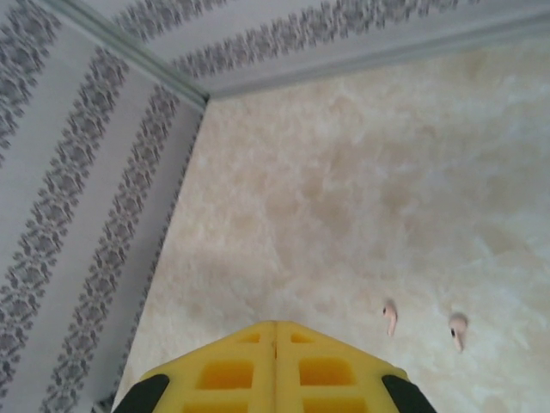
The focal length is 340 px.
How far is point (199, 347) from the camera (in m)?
0.574
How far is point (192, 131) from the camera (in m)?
0.845
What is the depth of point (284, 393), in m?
0.059
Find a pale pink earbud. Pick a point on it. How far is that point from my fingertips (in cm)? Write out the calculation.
Where the fingertips would meet: pixel (277, 337), depth ≈ 9.3 cm
Pale pink earbud: pixel (459, 322), depth ≈ 34.7 cm
Ahead = object depth - fingertip depth = 34.7 - 9.3 = 25.4 cm
Right of the fingertips ≈ 19.0 cm
Down from the fingertips ≈ 8.1 cm
Total distance = √(ahead² + right² + down²) = √(25.4² + 19.0² + 8.1²) = 32.7 cm
